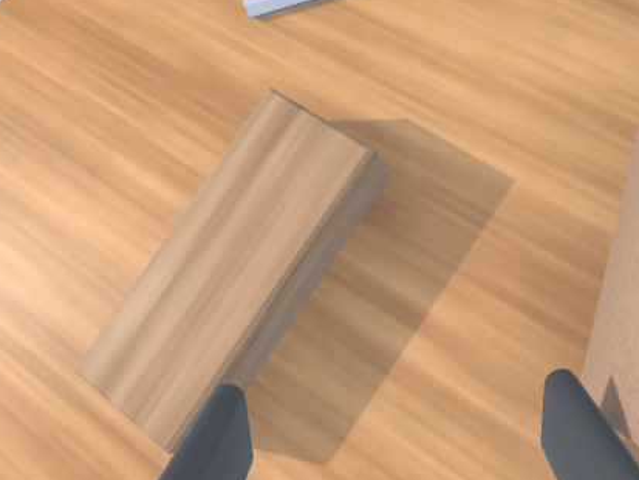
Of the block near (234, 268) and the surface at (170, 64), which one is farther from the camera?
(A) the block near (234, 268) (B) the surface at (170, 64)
(B) the surface at (170, 64)
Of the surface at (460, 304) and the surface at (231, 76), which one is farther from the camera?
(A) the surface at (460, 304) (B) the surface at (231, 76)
(B) the surface at (231, 76)
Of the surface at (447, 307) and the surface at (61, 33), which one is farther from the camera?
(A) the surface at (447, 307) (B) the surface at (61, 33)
(B) the surface at (61, 33)
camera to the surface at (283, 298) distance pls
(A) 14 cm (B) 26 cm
(A) 14 cm
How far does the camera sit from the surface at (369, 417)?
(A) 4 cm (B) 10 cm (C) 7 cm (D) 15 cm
(D) 15 cm
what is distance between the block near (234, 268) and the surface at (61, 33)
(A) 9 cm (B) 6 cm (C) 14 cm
(C) 14 cm
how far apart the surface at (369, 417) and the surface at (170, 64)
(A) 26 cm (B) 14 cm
(B) 14 cm
